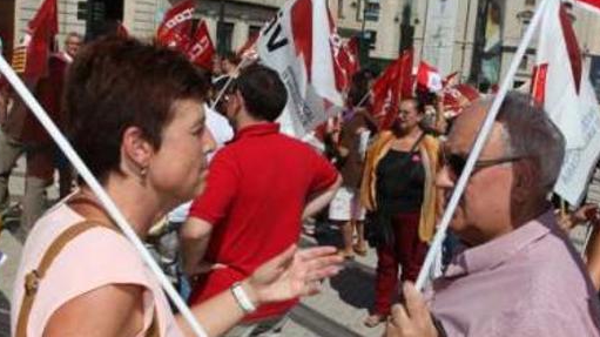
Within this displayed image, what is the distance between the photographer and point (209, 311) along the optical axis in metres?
2.50

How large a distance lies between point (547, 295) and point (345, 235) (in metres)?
6.85

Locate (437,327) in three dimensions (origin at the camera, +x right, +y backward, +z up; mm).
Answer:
(352, -2006, -406)

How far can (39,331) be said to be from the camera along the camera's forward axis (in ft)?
5.21

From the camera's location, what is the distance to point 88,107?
181 centimetres

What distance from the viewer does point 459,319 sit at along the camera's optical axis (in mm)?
1961

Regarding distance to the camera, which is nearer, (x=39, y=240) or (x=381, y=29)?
(x=39, y=240)

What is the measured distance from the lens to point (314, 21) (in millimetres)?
6008

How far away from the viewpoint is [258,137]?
3.58m

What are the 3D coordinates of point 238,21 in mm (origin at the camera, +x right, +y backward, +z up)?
(-3635, -48200, 8808)

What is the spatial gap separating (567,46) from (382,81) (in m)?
5.11

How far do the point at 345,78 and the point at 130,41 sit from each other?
22.1ft

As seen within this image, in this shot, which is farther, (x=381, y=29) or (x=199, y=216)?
(x=381, y=29)

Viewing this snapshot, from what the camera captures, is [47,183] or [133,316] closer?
[133,316]

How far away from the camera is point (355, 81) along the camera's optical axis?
34.3 feet

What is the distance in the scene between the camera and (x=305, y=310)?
21.9 ft

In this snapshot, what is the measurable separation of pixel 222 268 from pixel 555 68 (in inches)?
71.3

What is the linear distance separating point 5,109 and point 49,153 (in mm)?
537

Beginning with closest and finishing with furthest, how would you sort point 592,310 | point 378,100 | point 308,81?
point 592,310, point 308,81, point 378,100

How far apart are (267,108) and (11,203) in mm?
6209

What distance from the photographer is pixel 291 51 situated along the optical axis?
606cm

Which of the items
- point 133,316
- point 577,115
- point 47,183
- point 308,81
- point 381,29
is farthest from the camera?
point 381,29

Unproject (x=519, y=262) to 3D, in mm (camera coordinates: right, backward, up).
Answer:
(540, -1919, -231)
